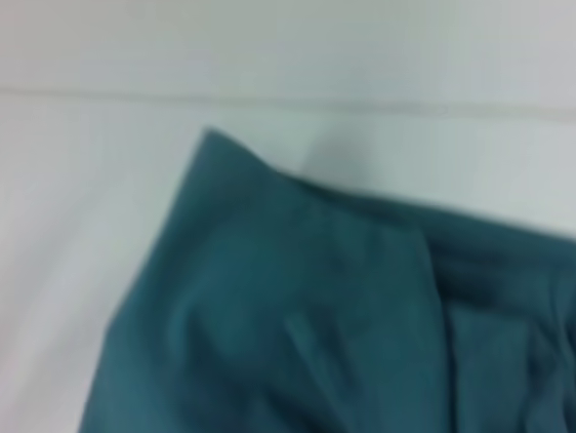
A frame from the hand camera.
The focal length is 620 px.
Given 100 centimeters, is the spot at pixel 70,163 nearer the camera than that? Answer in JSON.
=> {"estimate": true}
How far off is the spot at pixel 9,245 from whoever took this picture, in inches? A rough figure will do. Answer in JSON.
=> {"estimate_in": 20}
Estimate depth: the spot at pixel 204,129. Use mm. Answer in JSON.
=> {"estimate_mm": 472}
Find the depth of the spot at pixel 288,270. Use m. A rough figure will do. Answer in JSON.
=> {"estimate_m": 0.31}
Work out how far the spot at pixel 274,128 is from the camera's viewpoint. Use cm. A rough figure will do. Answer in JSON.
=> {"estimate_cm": 44}
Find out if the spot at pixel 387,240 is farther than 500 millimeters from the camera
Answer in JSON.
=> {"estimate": false}
